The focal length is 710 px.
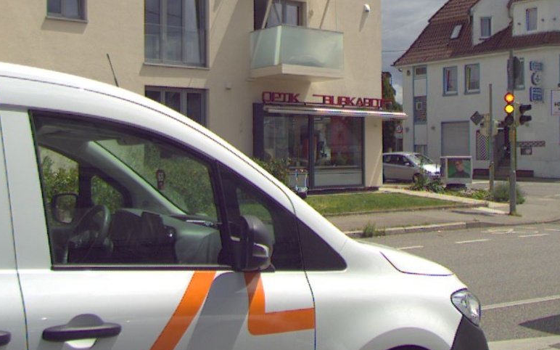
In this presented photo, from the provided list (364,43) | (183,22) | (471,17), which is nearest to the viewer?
(183,22)

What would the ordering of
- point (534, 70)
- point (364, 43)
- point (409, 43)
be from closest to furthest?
1. point (364, 43)
2. point (534, 70)
3. point (409, 43)

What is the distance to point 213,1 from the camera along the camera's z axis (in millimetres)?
19807

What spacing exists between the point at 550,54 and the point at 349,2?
74.1 ft

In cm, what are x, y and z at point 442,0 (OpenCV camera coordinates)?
(1116, -1160, 4928)

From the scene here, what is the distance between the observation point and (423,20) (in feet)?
162

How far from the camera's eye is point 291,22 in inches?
777

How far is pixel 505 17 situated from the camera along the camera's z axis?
147 ft

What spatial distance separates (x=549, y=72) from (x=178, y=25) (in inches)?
1131

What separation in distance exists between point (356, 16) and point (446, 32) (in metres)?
25.5

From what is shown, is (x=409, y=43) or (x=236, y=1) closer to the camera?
(x=236, y=1)

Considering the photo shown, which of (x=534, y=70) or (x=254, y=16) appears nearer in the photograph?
(x=254, y=16)

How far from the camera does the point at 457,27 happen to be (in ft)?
154

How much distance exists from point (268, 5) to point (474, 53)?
2487 cm

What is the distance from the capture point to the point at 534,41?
4148 cm

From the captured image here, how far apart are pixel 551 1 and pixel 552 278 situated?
1449 inches

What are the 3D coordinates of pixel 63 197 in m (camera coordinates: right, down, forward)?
(-0.71, 0.07, 2.32)

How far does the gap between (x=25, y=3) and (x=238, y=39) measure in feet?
20.6

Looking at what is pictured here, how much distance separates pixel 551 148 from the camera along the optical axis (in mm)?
41627

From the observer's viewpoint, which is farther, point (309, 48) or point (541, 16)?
point (541, 16)

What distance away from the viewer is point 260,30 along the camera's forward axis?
66.2 feet

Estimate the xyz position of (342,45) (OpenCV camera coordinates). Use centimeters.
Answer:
(200, -403, 2302)

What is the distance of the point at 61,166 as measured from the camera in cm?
227
